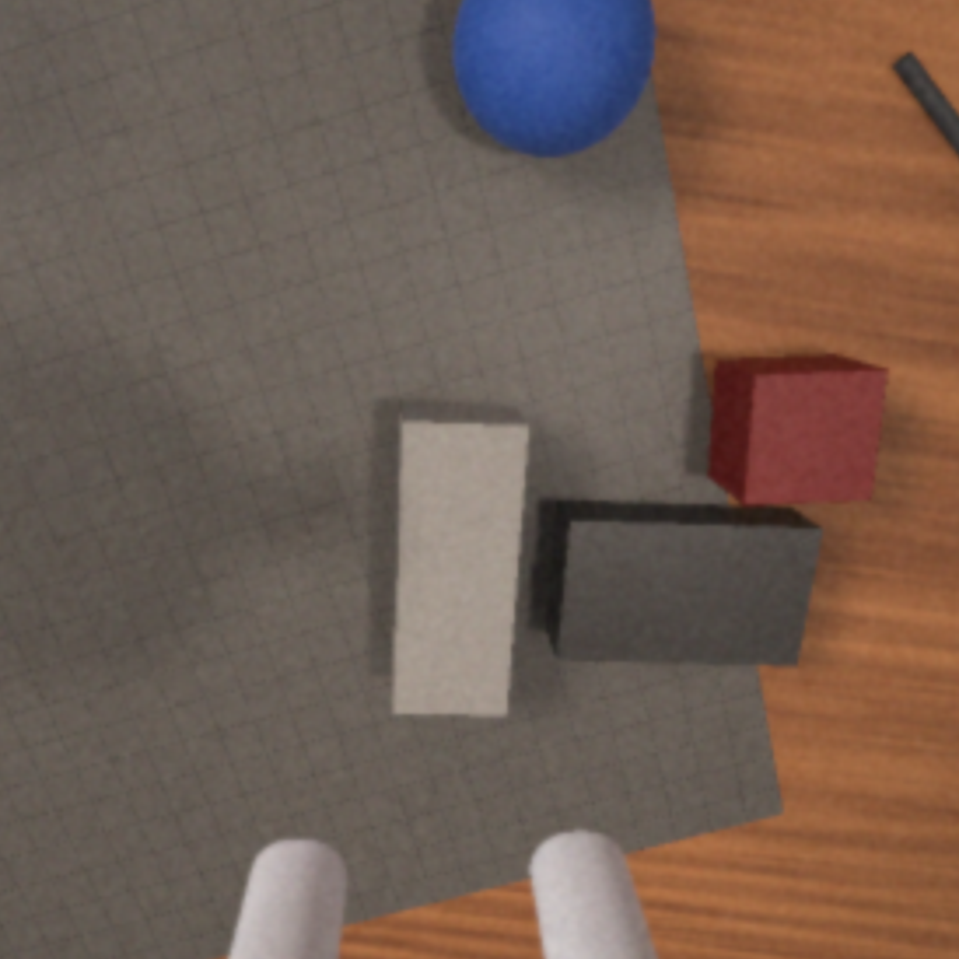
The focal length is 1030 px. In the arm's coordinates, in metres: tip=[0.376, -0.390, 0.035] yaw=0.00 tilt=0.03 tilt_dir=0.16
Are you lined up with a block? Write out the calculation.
Block: pixel (456, 558)
Spot straight below the gripper: (413, 555)
Gap right in the picture ≈ 0.011 m
Gap up in the picture ≈ -0.001 m
Picture right, in the arm's axes = (cos(yaw), sin(yaw)) = (cos(0.00), sin(0.00)) = (1.000, 0.000)
Picture up, in the arm's axes = (-sin(yaw), cos(yaw)) = (0.000, 1.000)
Move = gap right · picture right + gap up · picture up = 0.011 · (1.000, 0.000) + (-0.001) · (0.000, 1.000) = (0.011, -0.001) m
Goal = tip + move = (0.376, -0.390) + (0.011, -0.001) = (0.387, -0.391) m
Length of the move = √(0.011² + (-0.001)²) = 0.011 m
Lined up (within 0.02 m)? 0.011 < 0.02, so yes
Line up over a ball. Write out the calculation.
Ball: pixel (554, 50)
Spot straight below the gripper: (413, 555)
Gap right in the picture ≈ 0.031 m
Gap up in the picture ≈ 0.107 m
Picture right, in the arm's axes = (cos(yaw), sin(yaw)) = (cos(0.00), sin(0.00)) = (1.000, 0.000)
Picture up, in the arm's axes = (-sin(yaw), cos(yaw)) = (0.000, 1.000)
Move = gap right · picture right + gap up · picture up = 0.031 · (1.000, 0.000) + 0.107 · (0.000, 1.000) = (0.031, 0.107) m
Goal = tip + move = (0.376, -0.390) + (0.031, 0.107) = (0.407, -0.283) m
Length of the move = √(0.031² + 0.107²) = 0.111 m
Lined up before moving (within 0.02 m)? 0.111 ≥ 0.02, so no
